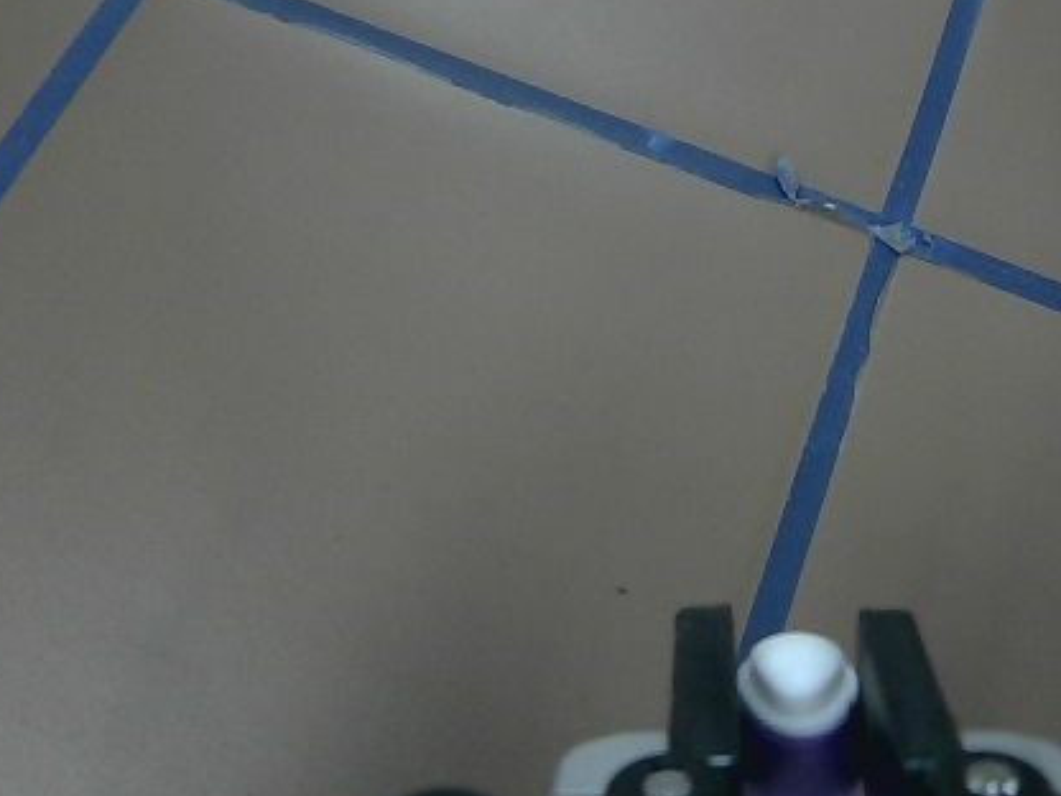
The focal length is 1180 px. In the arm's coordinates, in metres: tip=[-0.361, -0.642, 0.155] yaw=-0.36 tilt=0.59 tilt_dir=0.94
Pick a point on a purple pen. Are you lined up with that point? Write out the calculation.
Purple pen: at (794, 679)
Spot straight below the gripper: (794, 681)
Gap right in the image ≈ -0.005 m
Gap up in the image ≈ -0.002 m
Image right, in the arm's axes = (cos(yaw), sin(yaw)) = (cos(-0.36), sin(-0.36)) = (0.936, -0.352)
Image up, in the arm's axes = (-sin(yaw), cos(yaw)) = (0.352, 0.936)
Move = gap right × image right + gap up × image up = -0.005 × (0.936, -0.352) + (-0.002) × (0.352, 0.936) = (-0.005, 0.000) m
Goal = tip + move = (-0.361, -0.642) + (-0.005, 0.000) = (-0.366, -0.642) m
Distance to move = √((-0.005)² + 0.000²) = 0.005 m
Lined up (within 0.02 m)? 0.005 < 0.02, so yes
